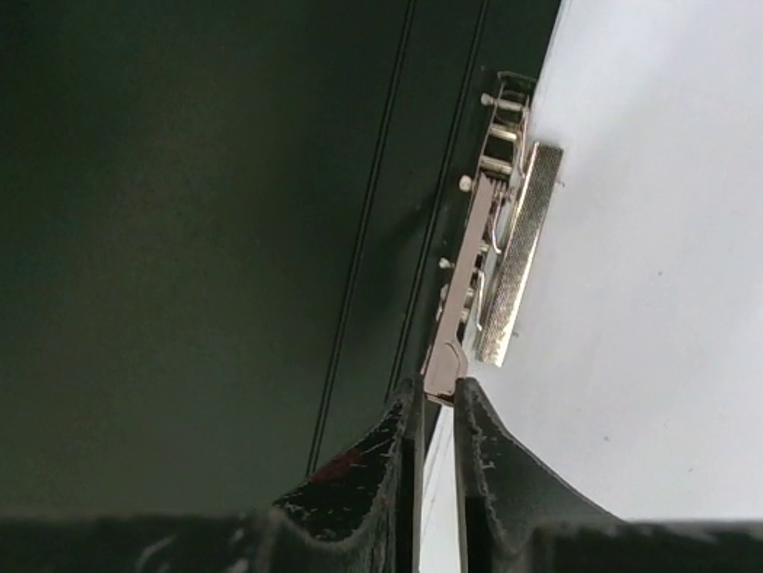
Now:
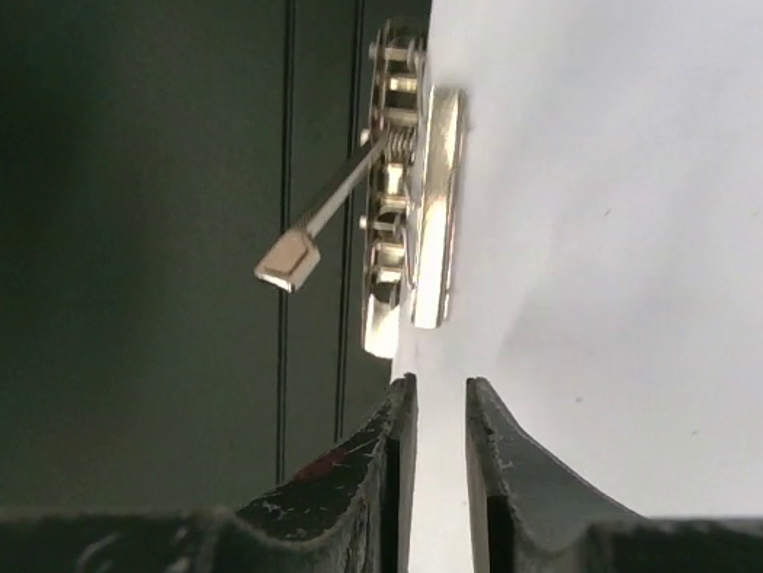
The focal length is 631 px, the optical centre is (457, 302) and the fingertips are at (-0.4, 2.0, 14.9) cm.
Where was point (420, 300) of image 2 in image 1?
[484, 339]
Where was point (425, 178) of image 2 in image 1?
[512, 225]
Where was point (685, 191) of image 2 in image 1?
[721, 262]
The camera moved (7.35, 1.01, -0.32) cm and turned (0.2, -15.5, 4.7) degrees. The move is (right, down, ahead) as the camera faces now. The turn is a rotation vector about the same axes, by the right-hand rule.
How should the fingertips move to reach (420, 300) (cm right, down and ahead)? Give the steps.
Same point in image 1: (484, 339)
Lens distortion: small
Corrected for the turn = (484, 339) rotated by (-0.2, 15.5, -4.7) degrees = (665, 333)
Shift in x = 665 - 420 = 245 px
Pixels from centre = 665 - 457 = 208 px
Depth = (focal length * move right - pixels from centre * move ahead) / shift = (631 * 7.35 - 208 * (-0.32)) / 245 = (4637.85 - (-66.56)) / 245 = 4704.41 / 245 = 19.2 cm
Right of the camera = (x - centre x) * depth / focal length = (420 - 457) * 19.2 / 631 = -1.1 cm
Down from the camera = (y - centre y) * depth / focal length = (300 - 302) * 19.2 / 631 = -0.1 cm
Offset = (right, down, depth) - fingertips = (-1.1, -0.1, 19.2) - (-0.4, 2.0, 14.9) = (-0.7, -2.1, 4.3) cm
Would the fingertips close on that exact spot? no
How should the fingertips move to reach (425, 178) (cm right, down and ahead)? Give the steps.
Same point in image 1: (512, 225)
Lens distortion: small
Corrected for the turn = (512, 225) rotated by (-0.2, 15.5, -4.7) degrees = (685, 211)
Shift in x = 685 - 425 = 260 px
Pixels from centre = 685 - 457 = 228 px
Depth = (focal length * move right - pixels from centre * move ahead) / shift = (631 * 7.35 - 228 * (-0.32)) / 260 = (4637.85 - (-72.96)) / 260 = 4710.81 / 260 = 18.1 cm
Right of the camera = (x - centre x) * depth / focal length = (425 - 457) * 18.1 / 631 = -0.9 cm
Down from the camera = (y - centre y) * depth / focal length = (178 - 302) * 18.1 / 631 = -3.6 cm
Offset = (right, down, depth) - fingertips = (-0.9, -3.6, 18.1) - (-0.4, 2.0, 14.9) = (-0.5, -5.6, 3.2) cm
Would the fingertips close on that exact spot? no
